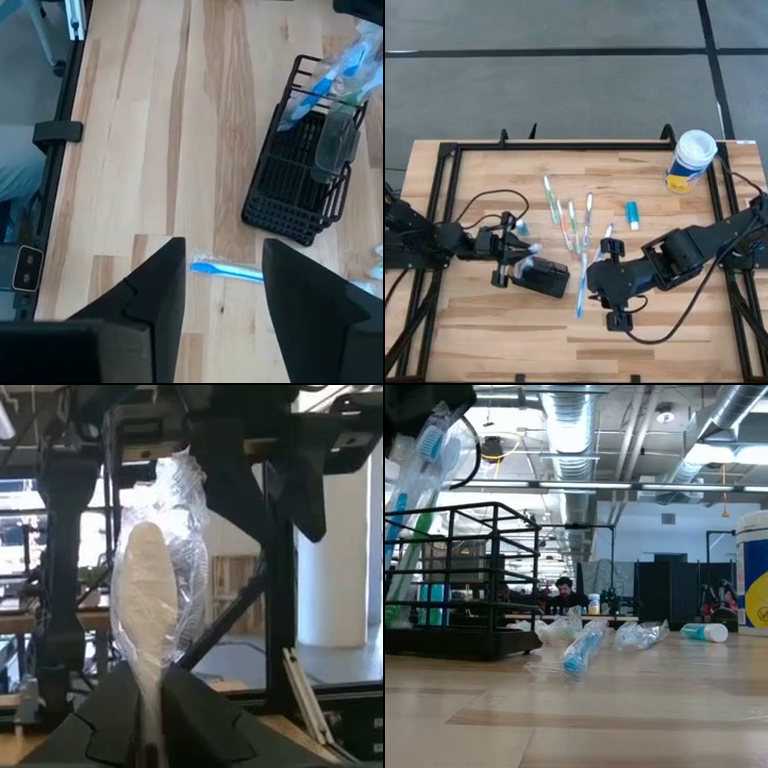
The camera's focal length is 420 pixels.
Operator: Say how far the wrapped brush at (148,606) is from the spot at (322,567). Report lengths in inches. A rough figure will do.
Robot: 179 inches
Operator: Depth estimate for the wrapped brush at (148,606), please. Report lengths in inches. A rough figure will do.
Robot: 4 inches
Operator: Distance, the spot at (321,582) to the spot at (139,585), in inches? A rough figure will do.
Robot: 180 inches
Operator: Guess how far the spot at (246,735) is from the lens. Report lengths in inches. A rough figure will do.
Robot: 3 inches
